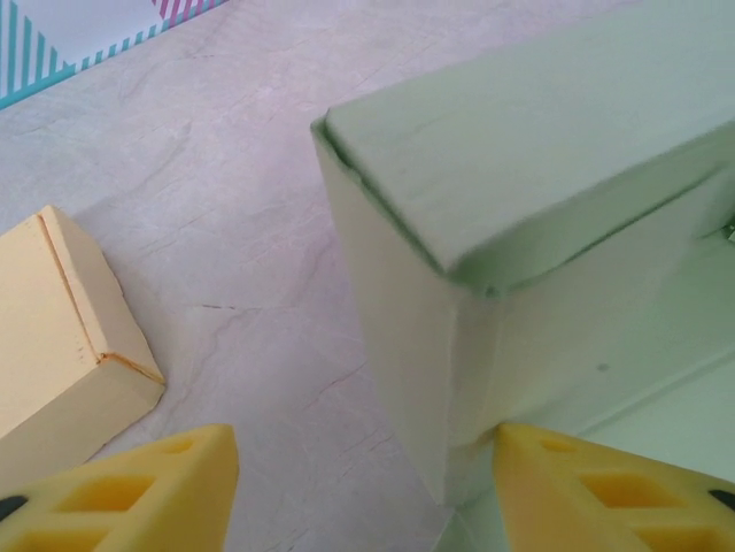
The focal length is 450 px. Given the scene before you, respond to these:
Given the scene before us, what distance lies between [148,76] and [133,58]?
33 millimetres

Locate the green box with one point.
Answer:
(505,150)

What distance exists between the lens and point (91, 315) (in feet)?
0.60

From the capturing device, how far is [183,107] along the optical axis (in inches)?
11.98

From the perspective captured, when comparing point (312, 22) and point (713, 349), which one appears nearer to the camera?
point (713, 349)

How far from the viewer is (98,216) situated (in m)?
0.27

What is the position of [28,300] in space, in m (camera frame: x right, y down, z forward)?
(-0.146, 0.010, 0.195)

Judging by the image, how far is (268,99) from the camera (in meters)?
0.29

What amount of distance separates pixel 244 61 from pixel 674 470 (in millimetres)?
332

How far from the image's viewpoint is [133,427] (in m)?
0.20

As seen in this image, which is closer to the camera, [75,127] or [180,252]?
[180,252]

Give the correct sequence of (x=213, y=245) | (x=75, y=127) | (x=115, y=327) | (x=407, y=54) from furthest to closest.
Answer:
1. (x=75, y=127)
2. (x=407, y=54)
3. (x=213, y=245)
4. (x=115, y=327)

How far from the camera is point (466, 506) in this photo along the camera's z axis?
0.16m

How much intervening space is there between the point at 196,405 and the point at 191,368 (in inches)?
0.73

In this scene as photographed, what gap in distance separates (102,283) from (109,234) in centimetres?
5.7

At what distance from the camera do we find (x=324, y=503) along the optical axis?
6.85 inches

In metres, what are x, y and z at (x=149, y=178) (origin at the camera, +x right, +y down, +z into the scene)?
(-0.131, -0.061, 0.278)

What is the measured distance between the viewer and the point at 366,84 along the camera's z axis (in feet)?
0.92
